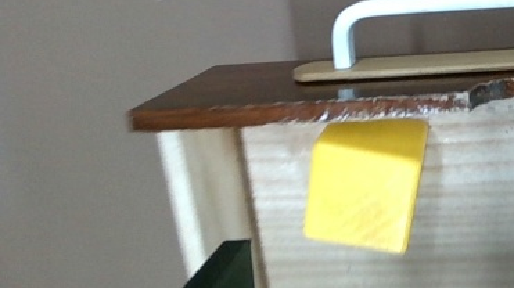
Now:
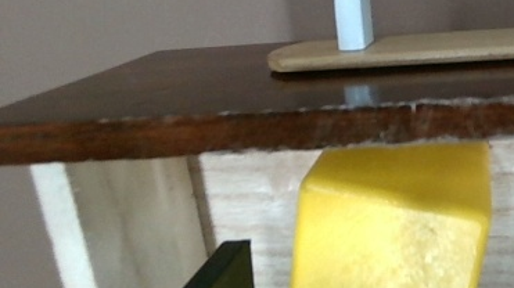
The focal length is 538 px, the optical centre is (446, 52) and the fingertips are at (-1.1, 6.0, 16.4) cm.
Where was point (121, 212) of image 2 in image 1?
[204, 164]
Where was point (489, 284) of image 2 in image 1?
[431, 216]
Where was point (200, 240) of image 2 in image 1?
[242, 188]
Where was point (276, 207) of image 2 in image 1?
[292, 166]
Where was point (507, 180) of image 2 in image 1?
[441, 148]
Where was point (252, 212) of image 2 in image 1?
[277, 170]
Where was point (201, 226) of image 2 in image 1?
[243, 180]
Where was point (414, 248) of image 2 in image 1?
[378, 180]
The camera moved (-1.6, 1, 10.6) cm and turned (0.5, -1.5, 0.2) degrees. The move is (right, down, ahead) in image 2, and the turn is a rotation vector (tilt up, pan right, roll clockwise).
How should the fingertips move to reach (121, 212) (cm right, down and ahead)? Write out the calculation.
Same point in image 1: (204, 164)
Lens distortion: small
Without the rotation = (204, 164) rotated by (-0.5, 1.5, -0.2) degrees = (221, 168)
Disparity in x = 221 - 121 = 100 px
Pixels from centre = 221 - 446 = -225 px
Depth = (focal length * move right - pixels from centre * move ahead) / disparity = (538 * (-1.6) - (-225) * 10.6) / 100 = (-860.8 - (-2385)) / 100 = 1524.2 / 100 = 15.2 cm
Right of the camera = (x - centre x) * depth / focal length = (121 - 446) * 15.2 / 538 = -9.2 cm
Down from the camera = (y - centre y) * depth / focal length = (212 - 52) * 15.2 / 538 = 4.5 cm
From the fingertips = (right, down, depth) - fingertips = (-9.2, 4.5, 15.2) - (-1.1, 6.0, 16.4) = (-8.1, -1.5, -1.2) cm
Between the fingers? no
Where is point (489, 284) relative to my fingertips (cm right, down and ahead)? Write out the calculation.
Same point in image 1: (431, 216)
Lens distortion: small
Without the rotation = (431, 216) rotated by (-0.5, 1.5, -0.2) degrees = (446, 221)
Disparity in y = 221 - 284 = -63 px
Pixels from centre = 221 - 52 = 169 px
Depth = (focal length * move down - pixels from centre * move ahead) / disparity = (538 * 1 - 169 * 10.6) / (-63) = (538 - 1791.4) / (-63) = -1253.4 / (-63) = 19.9 cm
Right of the camera = (x - centre x) * depth / focal length = (489 - 446) * 19.9 / 538 = 1.6 cm
Down from the camera = (y - centre y) * depth / focal length = (284 - 52) * 19.9 / 538 = 8.6 cm
From the fingertips = (right, down, depth) - fingertips = (1.6, 8.6, 19.9) - (-1.1, 6.0, 16.4) = (2.7, 2.6, 3.5) cm
Between the fingers? no
